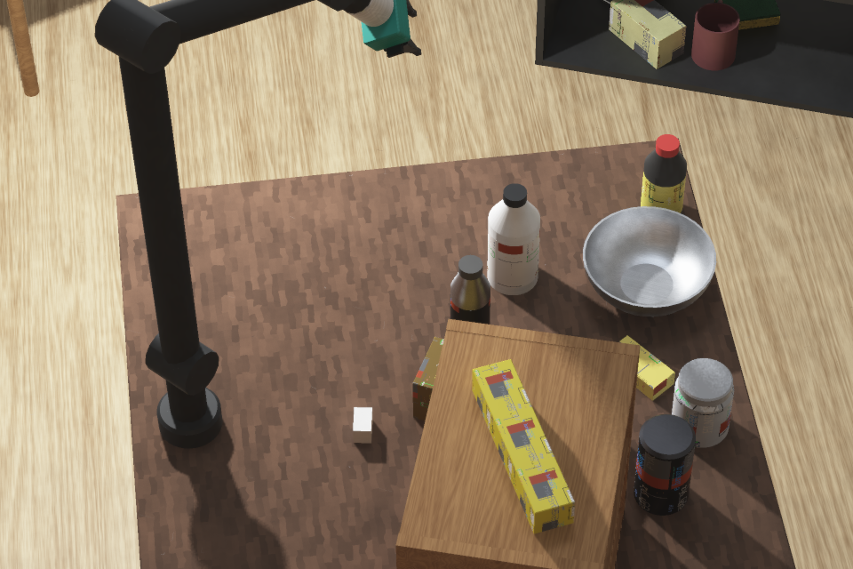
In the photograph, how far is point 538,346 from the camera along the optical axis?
8.794 feet

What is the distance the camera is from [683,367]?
9.636ft

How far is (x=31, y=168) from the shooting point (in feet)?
14.17

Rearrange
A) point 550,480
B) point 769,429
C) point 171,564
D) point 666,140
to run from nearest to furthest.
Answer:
point 550,480 → point 171,564 → point 666,140 → point 769,429

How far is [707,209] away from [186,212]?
1.29 meters

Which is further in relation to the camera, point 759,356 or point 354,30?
point 354,30

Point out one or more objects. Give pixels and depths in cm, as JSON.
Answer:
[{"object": "jar", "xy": [705, 399], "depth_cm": 290.6}]

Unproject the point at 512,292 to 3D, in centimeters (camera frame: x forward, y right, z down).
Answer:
(313.5, 11.1, 1.0)

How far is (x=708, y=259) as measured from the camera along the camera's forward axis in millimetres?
3123

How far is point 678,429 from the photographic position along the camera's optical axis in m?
2.85

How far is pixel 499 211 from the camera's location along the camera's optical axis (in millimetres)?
3055

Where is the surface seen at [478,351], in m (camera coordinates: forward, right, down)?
(2.676, 0.057, 0.074)

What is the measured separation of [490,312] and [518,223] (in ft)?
0.45

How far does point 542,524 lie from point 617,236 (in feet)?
2.42

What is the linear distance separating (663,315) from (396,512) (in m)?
0.44

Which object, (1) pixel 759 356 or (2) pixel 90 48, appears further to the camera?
(2) pixel 90 48

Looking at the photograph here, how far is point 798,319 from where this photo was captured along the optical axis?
4.08 metres

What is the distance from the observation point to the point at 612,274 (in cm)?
315.4
